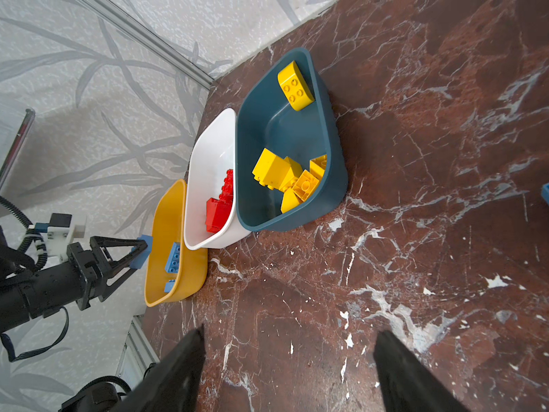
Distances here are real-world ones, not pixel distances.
I'd like to know the distance between the spot at pixel column 266, row 395 and the spot at pixel column 381, row 100.

About 38.8 cm

Could you estimate how far the spot at pixel column 326, row 123 is from the camera?

About 25.8 cm

Tell me the distance from the viewpoint to the spot at pixel column 381, row 100.

About 29.1 cm

Depth reading at the spot at pixel column 159, row 373?

About 7.1 cm

Not the pixel distance, the real one: how far is the spot at pixel column 294, row 26 from the spot at pixel column 435, row 102?

About 38.4 cm

